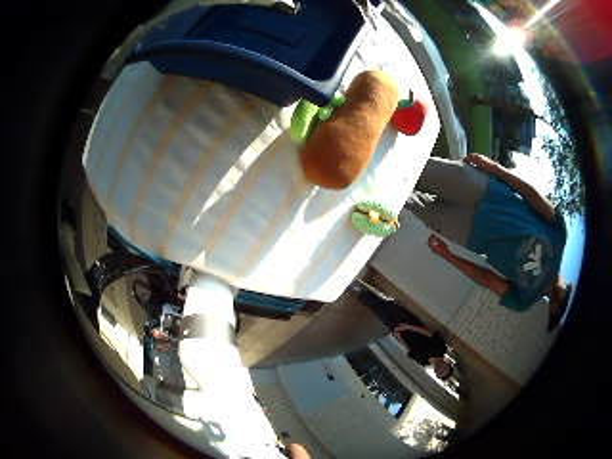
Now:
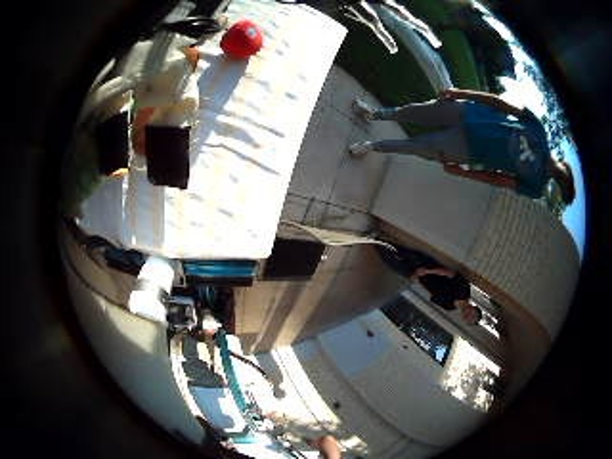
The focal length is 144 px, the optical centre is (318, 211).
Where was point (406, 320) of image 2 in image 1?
[368, 371]
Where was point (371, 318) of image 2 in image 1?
[335, 362]
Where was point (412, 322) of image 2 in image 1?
[373, 374]
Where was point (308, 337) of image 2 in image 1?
[268, 365]
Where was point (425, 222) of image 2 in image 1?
[419, 284]
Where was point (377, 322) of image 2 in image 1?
[339, 367]
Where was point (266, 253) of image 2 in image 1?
[336, 298]
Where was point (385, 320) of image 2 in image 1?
[347, 367]
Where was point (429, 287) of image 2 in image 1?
[408, 342]
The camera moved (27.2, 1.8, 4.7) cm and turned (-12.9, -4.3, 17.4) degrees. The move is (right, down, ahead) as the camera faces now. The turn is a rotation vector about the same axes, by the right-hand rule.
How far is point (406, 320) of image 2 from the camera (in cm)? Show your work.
In image 1: (368, 371)
Lens distortion: too large to triangulate
Estimated depth ≈ 327.1 cm
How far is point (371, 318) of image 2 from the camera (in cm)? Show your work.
In image 1: (335, 362)
Lens distortion: too large to triangulate
Estimated depth ≈ 326.0 cm
